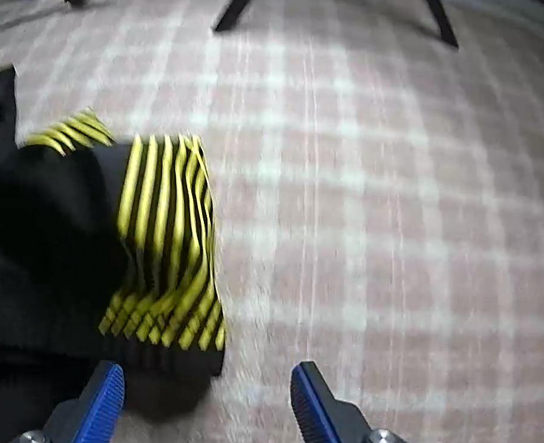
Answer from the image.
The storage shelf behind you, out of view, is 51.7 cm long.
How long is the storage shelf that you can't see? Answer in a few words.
51.7 cm long
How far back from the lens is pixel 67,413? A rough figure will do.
3 in
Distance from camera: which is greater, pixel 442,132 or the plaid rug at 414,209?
pixel 442,132
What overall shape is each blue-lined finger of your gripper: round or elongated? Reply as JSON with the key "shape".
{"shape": "elongated"}
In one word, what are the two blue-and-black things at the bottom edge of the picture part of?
Gripper
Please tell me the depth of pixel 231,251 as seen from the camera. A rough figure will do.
7 in
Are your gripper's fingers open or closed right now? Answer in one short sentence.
Your gripper's fingers are open.
